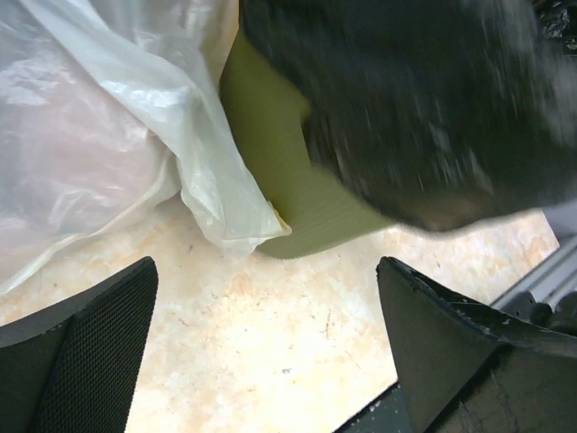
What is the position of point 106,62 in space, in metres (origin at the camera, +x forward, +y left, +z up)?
(0.182, 0.088, 0.074)

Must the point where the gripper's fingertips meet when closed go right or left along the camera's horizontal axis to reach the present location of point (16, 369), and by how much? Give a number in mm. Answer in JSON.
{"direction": "left", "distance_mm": 39}

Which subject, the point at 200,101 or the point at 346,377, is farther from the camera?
the point at 346,377

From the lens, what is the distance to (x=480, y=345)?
0.080m

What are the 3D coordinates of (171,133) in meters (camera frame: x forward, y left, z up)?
(0.222, 0.068, 0.048)

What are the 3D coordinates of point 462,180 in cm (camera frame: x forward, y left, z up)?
(17.1, -7.4, 1.5)

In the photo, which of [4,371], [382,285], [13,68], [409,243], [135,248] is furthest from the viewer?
[409,243]

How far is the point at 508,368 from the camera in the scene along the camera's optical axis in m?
0.071

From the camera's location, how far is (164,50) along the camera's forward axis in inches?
9.15

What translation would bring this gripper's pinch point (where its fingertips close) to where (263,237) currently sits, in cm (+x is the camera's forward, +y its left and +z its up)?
(16.9, 1.3, 0.2)

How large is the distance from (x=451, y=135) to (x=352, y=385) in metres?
0.337

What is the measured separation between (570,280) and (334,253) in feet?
1.514

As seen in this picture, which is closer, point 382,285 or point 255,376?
point 382,285

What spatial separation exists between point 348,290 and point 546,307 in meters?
0.324

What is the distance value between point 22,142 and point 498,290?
0.601 metres

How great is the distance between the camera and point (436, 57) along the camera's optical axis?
0.157 meters

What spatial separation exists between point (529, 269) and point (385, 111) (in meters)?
0.569

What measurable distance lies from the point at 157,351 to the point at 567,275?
659 mm

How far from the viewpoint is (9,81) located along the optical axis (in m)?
0.176

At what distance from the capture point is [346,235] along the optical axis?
0.305 metres

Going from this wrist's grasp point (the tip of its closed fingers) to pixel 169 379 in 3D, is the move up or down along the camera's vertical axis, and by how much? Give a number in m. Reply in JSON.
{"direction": "down", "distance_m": 0.126}

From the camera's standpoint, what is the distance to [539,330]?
8.5 centimetres

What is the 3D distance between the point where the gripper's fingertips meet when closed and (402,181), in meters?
0.084

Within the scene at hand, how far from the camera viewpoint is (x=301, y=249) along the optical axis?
36.5 cm

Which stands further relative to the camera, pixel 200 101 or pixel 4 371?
pixel 200 101

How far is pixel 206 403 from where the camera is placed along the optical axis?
0.350 m

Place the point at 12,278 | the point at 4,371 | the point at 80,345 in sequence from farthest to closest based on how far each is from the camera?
1. the point at 12,278
2. the point at 80,345
3. the point at 4,371
